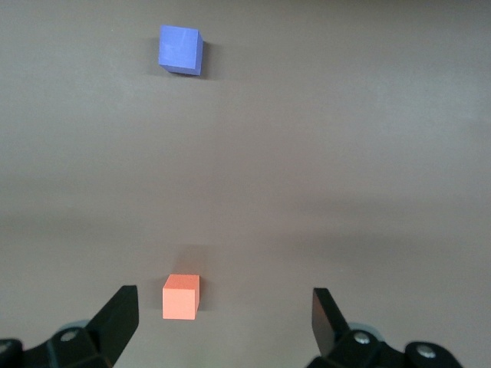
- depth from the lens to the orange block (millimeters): 557
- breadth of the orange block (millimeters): 69
